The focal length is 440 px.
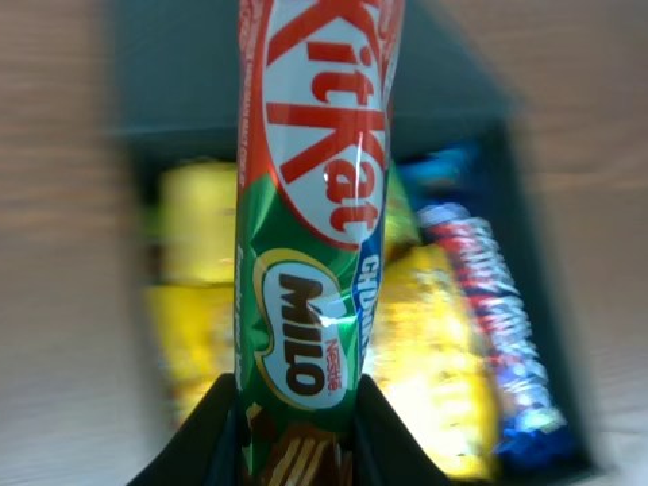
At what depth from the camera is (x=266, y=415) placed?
6.7cm

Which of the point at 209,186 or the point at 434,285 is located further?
the point at 434,285

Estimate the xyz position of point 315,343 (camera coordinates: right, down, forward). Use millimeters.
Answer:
(-1, 15, 64)

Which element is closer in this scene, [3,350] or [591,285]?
[3,350]

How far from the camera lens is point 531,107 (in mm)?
347

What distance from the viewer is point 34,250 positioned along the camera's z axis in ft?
0.72

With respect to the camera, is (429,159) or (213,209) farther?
(429,159)

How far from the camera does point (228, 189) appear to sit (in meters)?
0.18

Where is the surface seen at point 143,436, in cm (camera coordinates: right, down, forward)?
(-9.4, 10.1, 22.1)

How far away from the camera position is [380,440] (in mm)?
66

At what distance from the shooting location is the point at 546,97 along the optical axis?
0.35 meters

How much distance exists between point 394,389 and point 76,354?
161mm

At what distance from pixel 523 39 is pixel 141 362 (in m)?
0.36

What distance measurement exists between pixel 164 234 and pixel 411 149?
14.1 cm

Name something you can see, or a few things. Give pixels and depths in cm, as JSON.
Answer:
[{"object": "KitKat Milo bar", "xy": [315, 203], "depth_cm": 6.0}, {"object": "packets", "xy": [448, 353], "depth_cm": 21.7}, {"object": "container", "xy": [180, 68], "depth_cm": 19.6}]

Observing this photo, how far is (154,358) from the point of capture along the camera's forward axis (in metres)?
0.23

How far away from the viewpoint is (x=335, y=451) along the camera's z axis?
0.226ft

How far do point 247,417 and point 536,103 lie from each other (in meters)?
0.36
